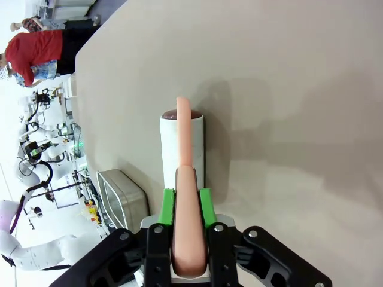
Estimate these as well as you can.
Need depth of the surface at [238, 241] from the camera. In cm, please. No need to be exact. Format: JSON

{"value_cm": 10}

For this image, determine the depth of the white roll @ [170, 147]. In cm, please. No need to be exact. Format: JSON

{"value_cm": 20}

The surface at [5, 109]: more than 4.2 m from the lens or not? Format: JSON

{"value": false}

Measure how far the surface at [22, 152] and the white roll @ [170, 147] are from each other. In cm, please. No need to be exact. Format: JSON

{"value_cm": 100}

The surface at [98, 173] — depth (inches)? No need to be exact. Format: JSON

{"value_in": 19}

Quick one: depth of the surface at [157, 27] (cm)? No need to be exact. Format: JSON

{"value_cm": 26}

